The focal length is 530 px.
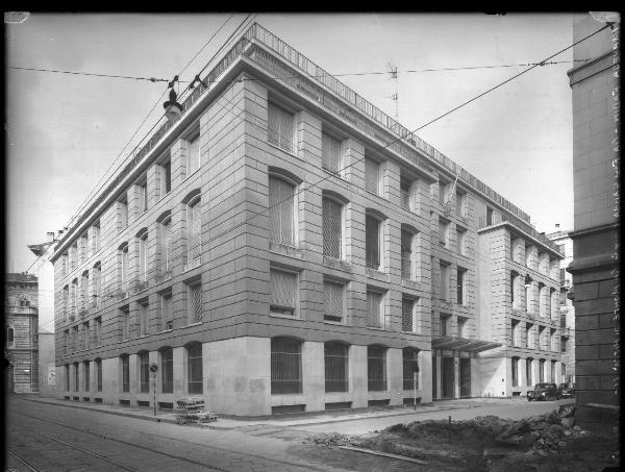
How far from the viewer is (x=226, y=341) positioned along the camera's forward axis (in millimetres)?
23797

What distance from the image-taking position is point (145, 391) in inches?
1297

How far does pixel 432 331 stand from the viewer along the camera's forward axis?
38969 millimetres

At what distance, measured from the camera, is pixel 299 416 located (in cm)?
2377

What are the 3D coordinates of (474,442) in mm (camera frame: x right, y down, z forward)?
(4577, 5828, 14875)

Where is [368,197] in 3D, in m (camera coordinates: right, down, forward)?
(3.23, -2.23, 30.52)

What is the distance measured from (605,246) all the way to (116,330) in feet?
104

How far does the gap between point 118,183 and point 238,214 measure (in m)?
17.5

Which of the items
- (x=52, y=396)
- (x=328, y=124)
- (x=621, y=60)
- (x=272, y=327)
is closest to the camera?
(x=621, y=60)

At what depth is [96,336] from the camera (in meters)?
42.1

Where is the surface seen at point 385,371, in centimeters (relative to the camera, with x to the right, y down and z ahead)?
(430, 793, 3081)

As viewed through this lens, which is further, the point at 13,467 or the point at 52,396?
the point at 52,396

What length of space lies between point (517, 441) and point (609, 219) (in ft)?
22.1

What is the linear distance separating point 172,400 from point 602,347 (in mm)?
21531

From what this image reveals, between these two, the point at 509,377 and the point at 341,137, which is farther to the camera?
the point at 509,377

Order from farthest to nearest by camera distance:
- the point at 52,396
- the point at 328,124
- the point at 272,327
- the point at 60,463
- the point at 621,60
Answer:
1. the point at 52,396
2. the point at 328,124
3. the point at 272,327
4. the point at 60,463
5. the point at 621,60

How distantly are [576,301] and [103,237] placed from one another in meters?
34.4

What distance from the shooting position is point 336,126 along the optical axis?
28.9m

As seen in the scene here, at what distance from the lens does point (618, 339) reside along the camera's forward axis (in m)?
13.1

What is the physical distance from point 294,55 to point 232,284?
12.2m

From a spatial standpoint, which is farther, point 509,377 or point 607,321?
point 509,377

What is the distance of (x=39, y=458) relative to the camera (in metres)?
13.3

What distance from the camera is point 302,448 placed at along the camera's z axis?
14500mm
